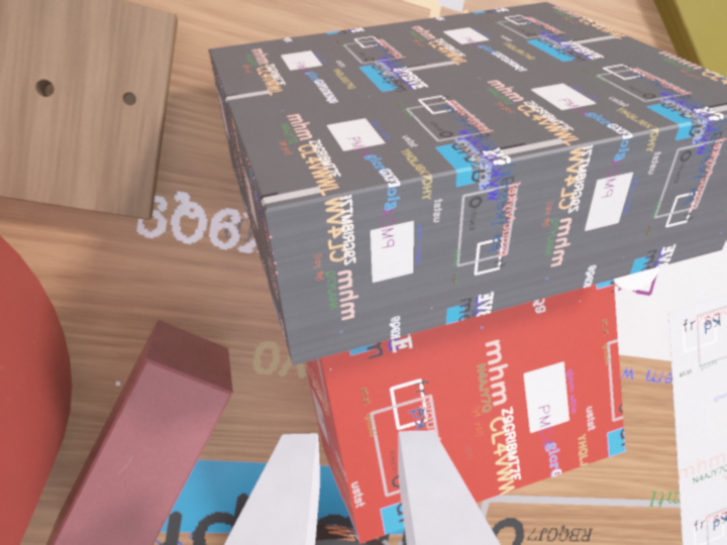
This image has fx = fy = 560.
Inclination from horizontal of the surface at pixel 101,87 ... 0°
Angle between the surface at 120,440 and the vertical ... 90°
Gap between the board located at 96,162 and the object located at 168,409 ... 36 millimeters
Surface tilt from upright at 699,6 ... 90°
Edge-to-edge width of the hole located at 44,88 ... 5 millimeters
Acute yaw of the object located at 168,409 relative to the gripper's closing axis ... 60°
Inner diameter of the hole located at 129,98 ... 4 millimeters
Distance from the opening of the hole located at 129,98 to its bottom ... 5 millimeters
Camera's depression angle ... 71°
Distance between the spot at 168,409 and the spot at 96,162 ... 80 millimeters
